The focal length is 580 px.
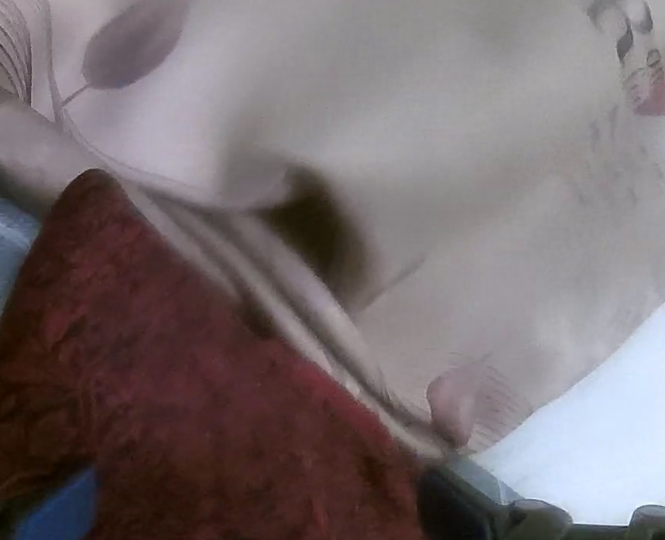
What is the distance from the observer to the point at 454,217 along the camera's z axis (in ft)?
1.278

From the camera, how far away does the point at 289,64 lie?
12.75 inches

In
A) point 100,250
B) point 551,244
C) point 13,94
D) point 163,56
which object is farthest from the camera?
point 551,244

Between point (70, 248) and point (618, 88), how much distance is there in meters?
0.326

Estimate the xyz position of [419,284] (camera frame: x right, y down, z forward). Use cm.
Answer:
(6.9, 1.1, 45.6)

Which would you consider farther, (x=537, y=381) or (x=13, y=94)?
(x=537, y=381)

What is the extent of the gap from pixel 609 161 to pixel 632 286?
0.115 meters

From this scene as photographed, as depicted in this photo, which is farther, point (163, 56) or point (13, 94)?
point (163, 56)

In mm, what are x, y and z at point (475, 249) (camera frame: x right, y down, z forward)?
(114, -18, 450)

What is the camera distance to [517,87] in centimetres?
31.3

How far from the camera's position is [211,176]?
1.097 feet

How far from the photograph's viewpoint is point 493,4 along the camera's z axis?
310 mm

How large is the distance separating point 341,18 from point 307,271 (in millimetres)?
169

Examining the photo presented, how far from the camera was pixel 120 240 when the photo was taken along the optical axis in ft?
0.664

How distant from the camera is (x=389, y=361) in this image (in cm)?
45.1

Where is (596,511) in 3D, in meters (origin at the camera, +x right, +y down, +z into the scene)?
(0.349, 0.297, 0.637)

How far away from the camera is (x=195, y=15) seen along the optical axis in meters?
0.328

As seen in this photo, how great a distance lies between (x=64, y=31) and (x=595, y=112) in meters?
0.332

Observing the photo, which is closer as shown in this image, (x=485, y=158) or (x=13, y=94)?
(x=13, y=94)

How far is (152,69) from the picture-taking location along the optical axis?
32.5 cm

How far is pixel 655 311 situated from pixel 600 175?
5.74 inches

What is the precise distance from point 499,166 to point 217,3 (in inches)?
7.94

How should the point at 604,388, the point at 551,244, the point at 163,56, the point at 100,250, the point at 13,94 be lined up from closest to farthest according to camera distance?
the point at 100,250 < the point at 13,94 < the point at 163,56 < the point at 551,244 < the point at 604,388
